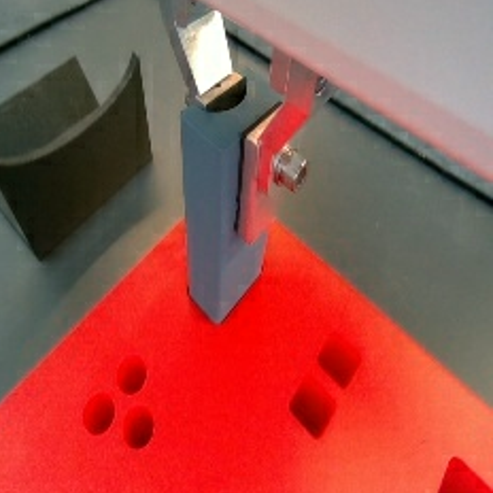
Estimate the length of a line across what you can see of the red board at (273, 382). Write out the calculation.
Actual span ≈ 21.6 cm
Edge pixels: (24, 382), (457, 382)
Apparent span = 457 − 24 = 433 px
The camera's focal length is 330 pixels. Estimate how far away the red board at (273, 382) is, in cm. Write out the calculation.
Depth = focal length × actual span / apparent span = 330 × 21.6 / 433 = 16.5 cm
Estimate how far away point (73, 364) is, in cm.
16.7
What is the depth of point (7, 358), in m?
0.22
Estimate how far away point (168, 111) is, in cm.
33.7
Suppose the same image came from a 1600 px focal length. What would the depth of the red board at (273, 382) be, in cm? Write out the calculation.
Depth = focal length × actual span / apparent span = 1600 × 21.6 / 433 = 79.8 cm
